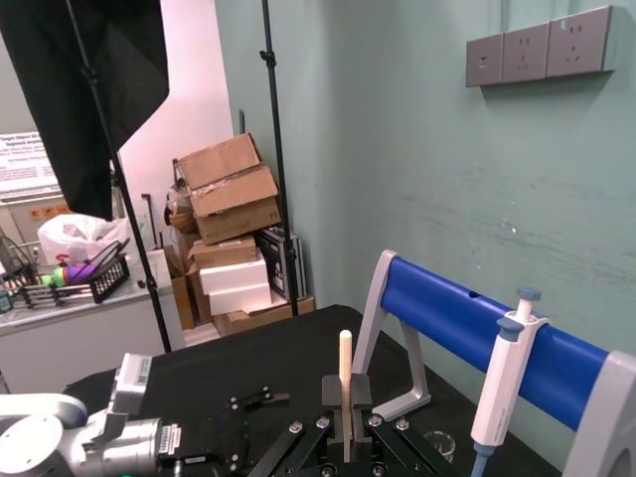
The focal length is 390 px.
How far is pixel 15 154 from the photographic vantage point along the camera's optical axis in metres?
2.274

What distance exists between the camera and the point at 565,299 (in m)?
0.736

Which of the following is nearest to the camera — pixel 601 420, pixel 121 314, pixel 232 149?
pixel 601 420

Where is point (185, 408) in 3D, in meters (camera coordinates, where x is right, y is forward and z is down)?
(-0.228, 0.649, 0.275)

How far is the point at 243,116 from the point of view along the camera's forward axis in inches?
92.11

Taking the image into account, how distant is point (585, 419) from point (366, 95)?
105.7 centimetres

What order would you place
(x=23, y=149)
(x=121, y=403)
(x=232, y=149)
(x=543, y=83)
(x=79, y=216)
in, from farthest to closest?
(x=23, y=149)
(x=232, y=149)
(x=79, y=216)
(x=543, y=83)
(x=121, y=403)

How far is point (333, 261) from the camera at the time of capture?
163.3cm

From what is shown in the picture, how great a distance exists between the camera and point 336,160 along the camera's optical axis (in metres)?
1.423

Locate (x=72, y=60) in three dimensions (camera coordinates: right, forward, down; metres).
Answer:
(-0.638, 0.990, -0.472)

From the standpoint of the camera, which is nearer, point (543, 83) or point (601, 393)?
point (601, 393)

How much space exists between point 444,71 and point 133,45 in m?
0.861

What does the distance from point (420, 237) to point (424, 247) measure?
3.2 centimetres

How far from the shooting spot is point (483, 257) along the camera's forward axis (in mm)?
899

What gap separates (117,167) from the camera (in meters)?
1.083

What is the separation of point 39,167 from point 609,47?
2774 mm

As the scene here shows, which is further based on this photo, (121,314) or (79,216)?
(79,216)

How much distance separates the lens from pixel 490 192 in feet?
2.758

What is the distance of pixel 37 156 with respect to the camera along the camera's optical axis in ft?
7.613

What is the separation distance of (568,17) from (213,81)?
89.73 inches

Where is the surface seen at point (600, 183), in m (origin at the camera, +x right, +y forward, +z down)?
(0.459, 0.638, -0.101)

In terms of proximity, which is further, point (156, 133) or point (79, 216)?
point (156, 133)

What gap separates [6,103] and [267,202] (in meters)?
1.670
